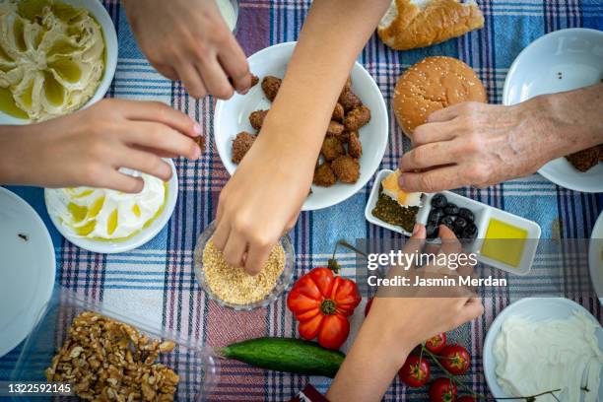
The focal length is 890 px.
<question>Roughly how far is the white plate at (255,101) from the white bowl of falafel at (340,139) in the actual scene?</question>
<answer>0.115 m</answer>
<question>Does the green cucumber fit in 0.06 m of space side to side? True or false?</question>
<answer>true</answer>
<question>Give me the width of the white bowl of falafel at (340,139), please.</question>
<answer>0.206 m</answer>
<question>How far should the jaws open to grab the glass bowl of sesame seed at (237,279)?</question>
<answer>0.117 m</answer>
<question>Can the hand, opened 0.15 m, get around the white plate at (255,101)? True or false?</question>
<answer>false</answer>
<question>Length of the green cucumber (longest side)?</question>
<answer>0.148 m</answer>
